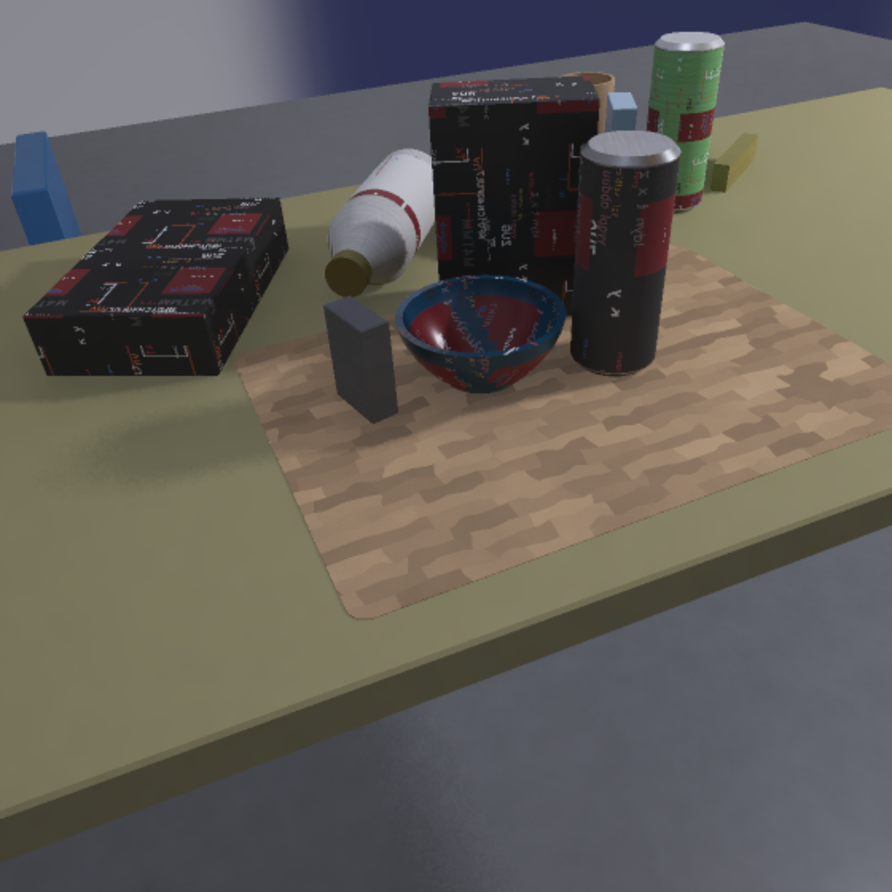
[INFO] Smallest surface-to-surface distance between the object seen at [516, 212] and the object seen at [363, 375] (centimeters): 9.2
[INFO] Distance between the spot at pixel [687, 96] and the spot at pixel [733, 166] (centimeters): 11.8
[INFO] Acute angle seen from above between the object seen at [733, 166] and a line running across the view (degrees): 59
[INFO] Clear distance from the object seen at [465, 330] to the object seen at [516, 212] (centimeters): 1.9
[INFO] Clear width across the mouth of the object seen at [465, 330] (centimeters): 9.3
